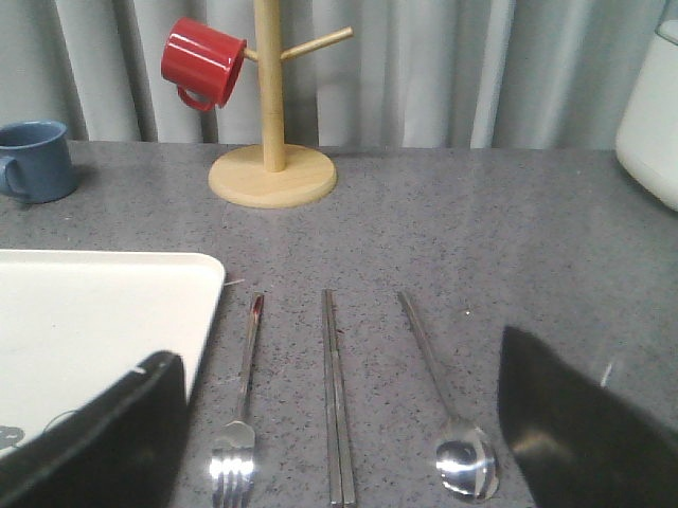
How much distance lies between the surface at (130, 288) and the surface at (540, 329), point to point?
Answer: 335 mm
How far away does the surface at (568, 445) sit from the point where this was shot?
Answer: 87 mm
Of the surface at (305, 76) and the surface at (540, 329), which is a longer way from the camera?
Answer: The surface at (305, 76)
What's the depth of the surface at (130, 288) in this frame?
Answer: 439 mm
Find the real distance, not the image one, between the surface at (529, 211) and the surface at (610, 467).
Answer: 526 mm
